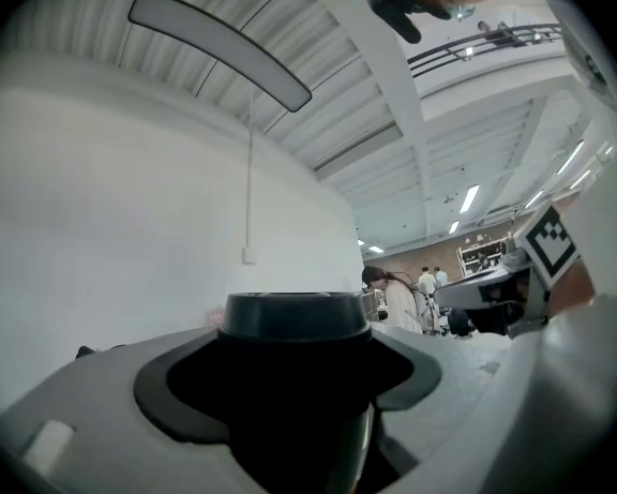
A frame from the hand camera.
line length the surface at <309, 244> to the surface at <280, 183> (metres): 0.6
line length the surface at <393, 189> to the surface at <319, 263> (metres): 2.1
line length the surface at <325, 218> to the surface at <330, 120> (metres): 1.0
